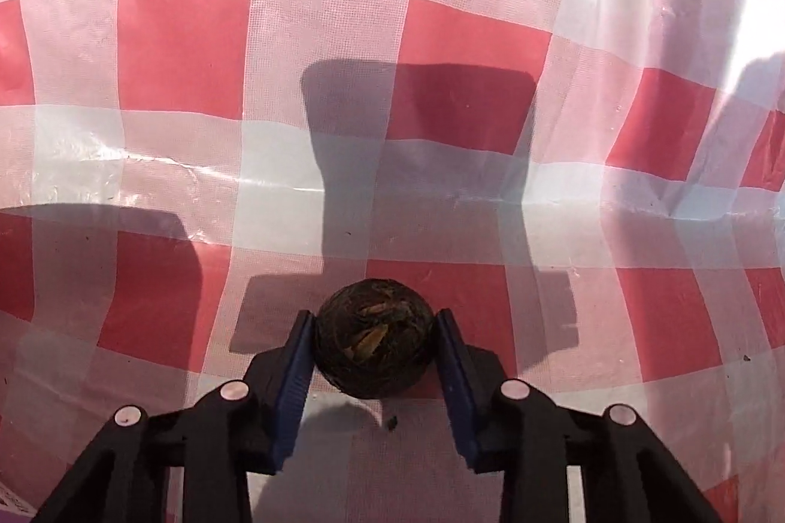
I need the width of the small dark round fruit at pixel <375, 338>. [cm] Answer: 3.4 centimeters
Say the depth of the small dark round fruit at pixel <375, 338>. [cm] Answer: 10.2 centimeters
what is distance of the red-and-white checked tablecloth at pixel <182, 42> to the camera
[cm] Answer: 10.6 centimeters
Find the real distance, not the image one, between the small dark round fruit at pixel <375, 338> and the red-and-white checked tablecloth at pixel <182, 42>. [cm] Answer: 12.0 centimeters
